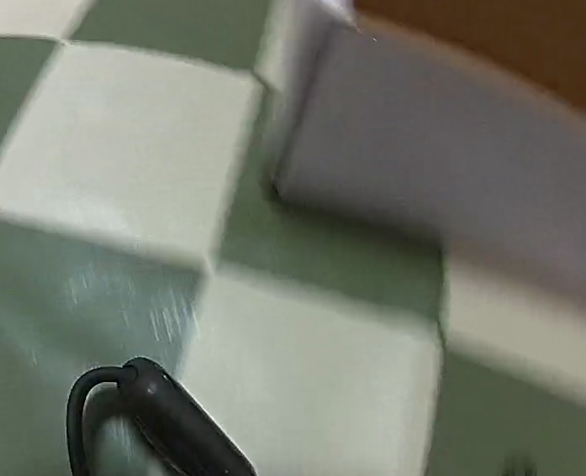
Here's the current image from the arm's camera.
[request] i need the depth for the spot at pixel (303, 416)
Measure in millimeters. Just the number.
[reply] 143
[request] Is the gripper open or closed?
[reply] Can't tell, no jaws clearly visible
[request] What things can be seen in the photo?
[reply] There is a green and white checkered surface, a greyish-white box-like object with a brown part, and a black rounded object with a cable.
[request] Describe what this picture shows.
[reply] A blurry close view looks down at a green and white checkered surface, with a greyish-white box-like object at the upper right and a black object with a cable at the lower left.
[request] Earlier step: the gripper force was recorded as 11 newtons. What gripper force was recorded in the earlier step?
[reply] The recorded gripper force was 11 newtons.
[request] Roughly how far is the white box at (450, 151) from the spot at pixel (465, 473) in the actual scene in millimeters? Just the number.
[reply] 98
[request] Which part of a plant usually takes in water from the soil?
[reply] The roots
